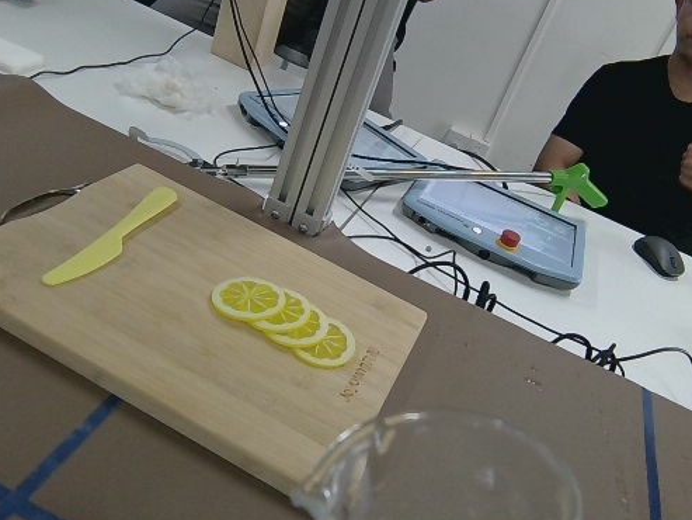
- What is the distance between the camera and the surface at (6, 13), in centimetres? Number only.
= 116.4
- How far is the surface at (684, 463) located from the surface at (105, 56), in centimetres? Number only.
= 107.1
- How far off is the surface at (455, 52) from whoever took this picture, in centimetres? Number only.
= 243.1
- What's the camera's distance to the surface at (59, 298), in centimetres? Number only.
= 48.3
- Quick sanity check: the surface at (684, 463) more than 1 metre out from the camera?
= no
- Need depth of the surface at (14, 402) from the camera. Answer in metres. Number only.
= 0.425
